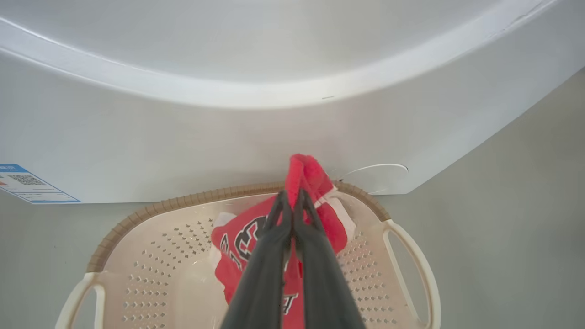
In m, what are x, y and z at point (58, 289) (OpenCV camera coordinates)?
(-0.308, 0.172, 0.276)

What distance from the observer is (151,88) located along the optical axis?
0.17 meters

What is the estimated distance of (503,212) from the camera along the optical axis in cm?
46.5

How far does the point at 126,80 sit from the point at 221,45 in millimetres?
75

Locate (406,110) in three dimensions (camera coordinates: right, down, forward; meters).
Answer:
(0.103, -0.044, 0.199)

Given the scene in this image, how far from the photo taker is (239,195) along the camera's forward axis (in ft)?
0.83

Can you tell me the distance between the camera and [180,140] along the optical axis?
20.7 centimetres

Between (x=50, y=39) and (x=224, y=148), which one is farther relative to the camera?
(x=224, y=148)

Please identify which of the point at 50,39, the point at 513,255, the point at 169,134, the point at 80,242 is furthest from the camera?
the point at 513,255

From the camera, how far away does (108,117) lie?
0.17 meters

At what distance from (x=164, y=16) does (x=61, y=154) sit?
183 mm

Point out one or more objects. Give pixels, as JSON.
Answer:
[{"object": "blue label", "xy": [27, 183]}]

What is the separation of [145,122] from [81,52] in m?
0.06

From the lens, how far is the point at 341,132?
0.727 ft

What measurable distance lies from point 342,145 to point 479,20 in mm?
145

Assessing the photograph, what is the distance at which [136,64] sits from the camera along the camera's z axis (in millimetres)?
151

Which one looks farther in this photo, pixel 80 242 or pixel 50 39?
pixel 80 242

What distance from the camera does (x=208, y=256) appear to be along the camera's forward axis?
1.031 feet
